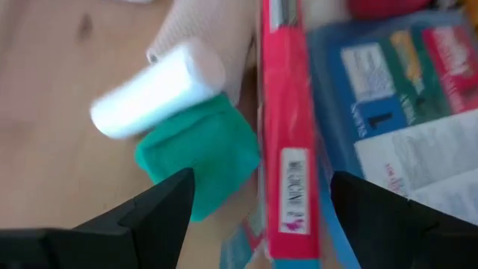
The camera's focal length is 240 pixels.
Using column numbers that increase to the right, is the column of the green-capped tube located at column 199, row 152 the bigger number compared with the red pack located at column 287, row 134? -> No.
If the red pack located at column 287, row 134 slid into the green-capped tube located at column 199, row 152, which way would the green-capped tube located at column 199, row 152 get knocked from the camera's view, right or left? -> Left.
